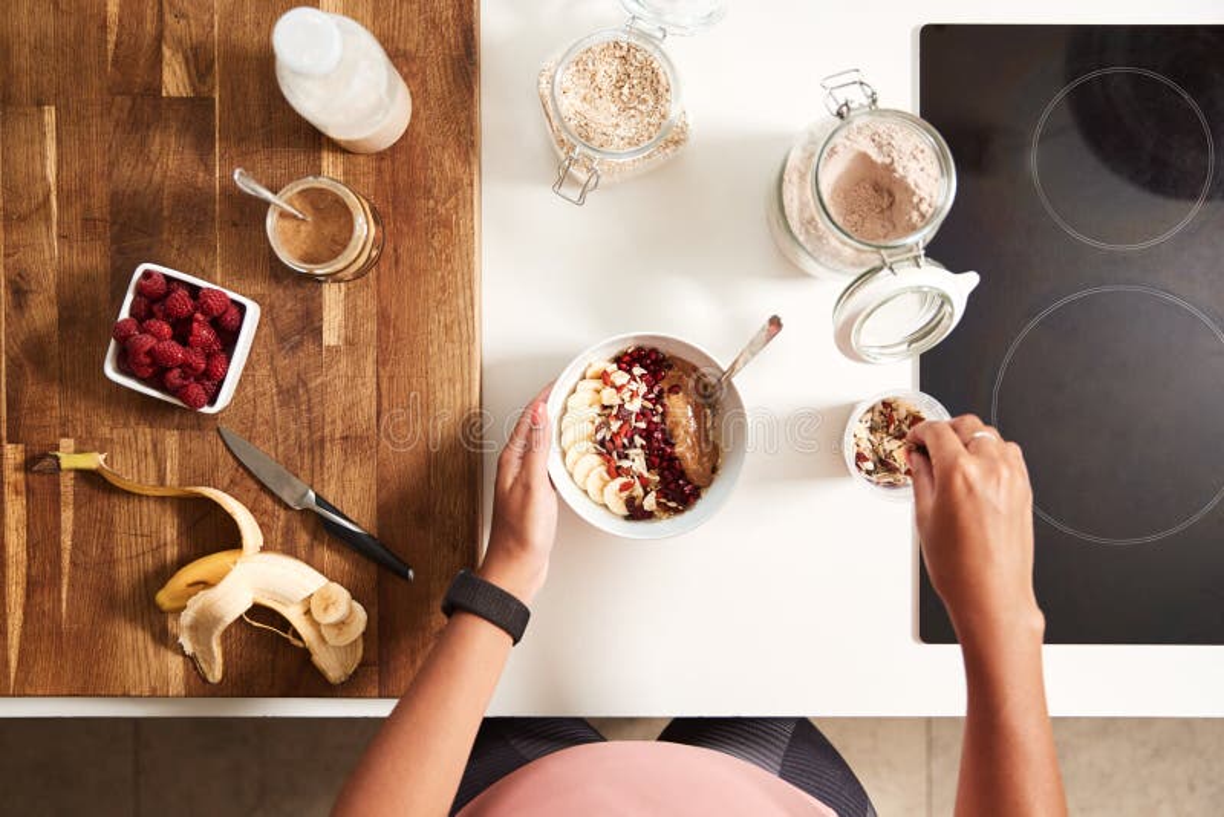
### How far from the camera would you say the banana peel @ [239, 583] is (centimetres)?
67.5cm from the camera.

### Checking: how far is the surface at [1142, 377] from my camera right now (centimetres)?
Around 73.2cm.

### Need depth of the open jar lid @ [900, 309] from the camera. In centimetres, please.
Depth: 66.5cm.

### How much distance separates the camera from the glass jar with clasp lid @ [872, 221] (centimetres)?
63.6cm, roughly.

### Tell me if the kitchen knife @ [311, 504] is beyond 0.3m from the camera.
Yes

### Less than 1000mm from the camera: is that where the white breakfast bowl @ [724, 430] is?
Yes

